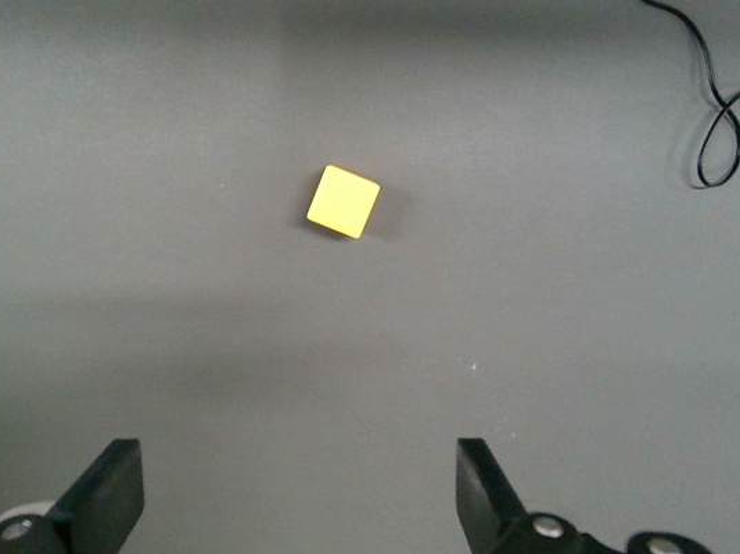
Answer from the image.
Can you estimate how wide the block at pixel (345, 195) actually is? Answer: I'd say 5.0 centimeters.
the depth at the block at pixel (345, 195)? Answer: Maybe 46.7 centimeters.
